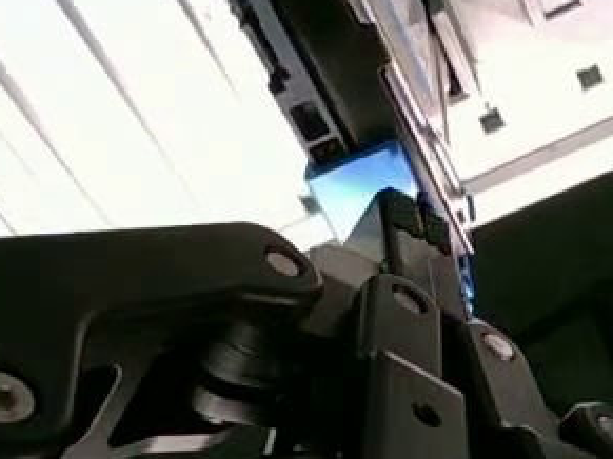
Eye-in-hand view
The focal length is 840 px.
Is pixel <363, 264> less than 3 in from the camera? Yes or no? no
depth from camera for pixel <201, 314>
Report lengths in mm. It's roughly 101 mm from the lens.
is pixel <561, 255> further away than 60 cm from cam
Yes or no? yes
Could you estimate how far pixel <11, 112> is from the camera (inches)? I'd say 13.4 in.
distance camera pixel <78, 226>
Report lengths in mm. Pixel <78, 226> sits about 365 mm away.
